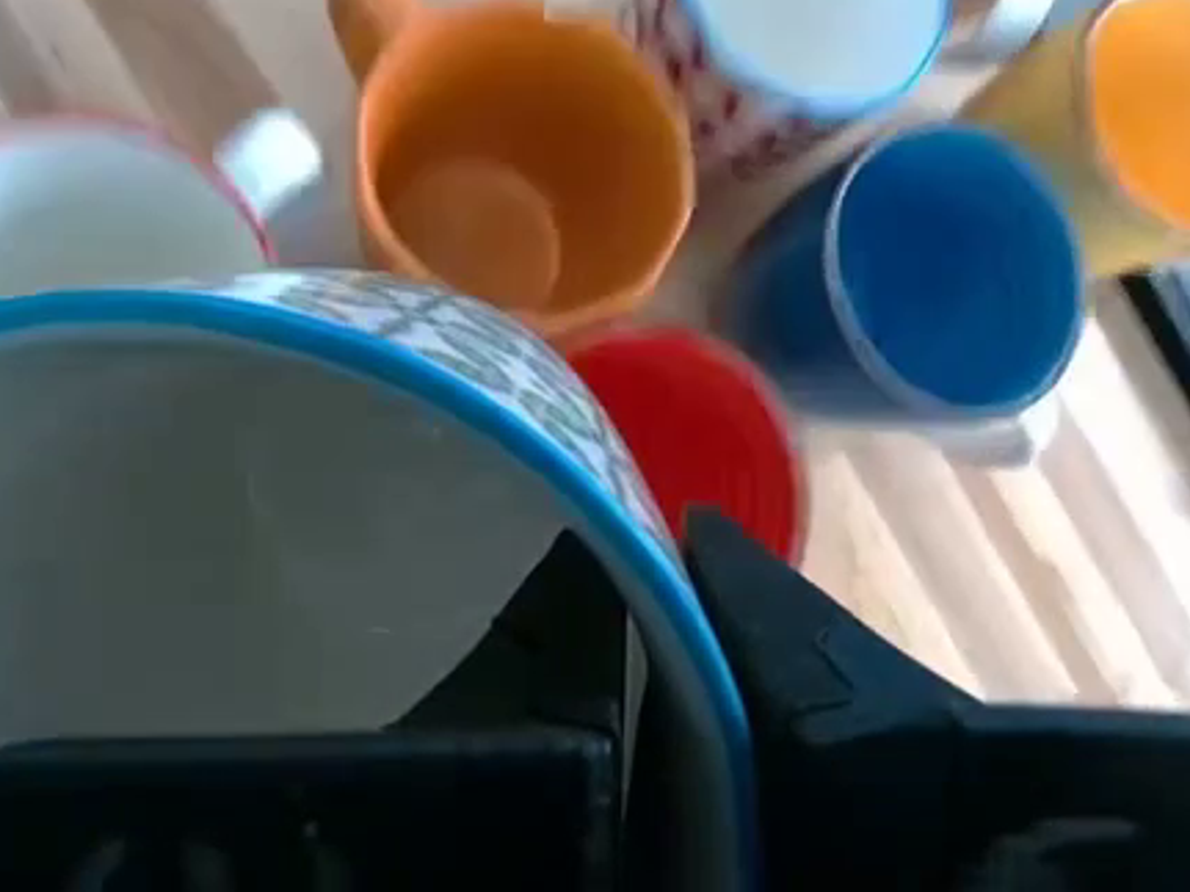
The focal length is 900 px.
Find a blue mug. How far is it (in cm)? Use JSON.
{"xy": [904, 307], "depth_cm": 29.6}
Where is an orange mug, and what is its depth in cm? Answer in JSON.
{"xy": [523, 144], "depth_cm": 30.2}
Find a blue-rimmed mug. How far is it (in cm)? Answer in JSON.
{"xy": [37, 603], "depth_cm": 11.3}
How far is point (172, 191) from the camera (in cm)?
19.8
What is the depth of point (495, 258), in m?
0.32
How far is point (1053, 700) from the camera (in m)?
0.42
